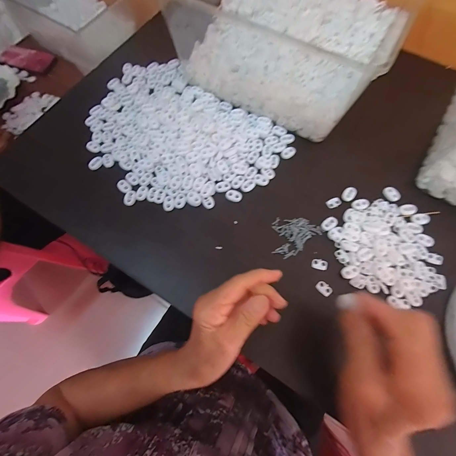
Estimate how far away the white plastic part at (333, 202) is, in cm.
35.0
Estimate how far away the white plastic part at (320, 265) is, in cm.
32.1
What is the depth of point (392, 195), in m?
0.348
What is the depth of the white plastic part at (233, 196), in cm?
35.0
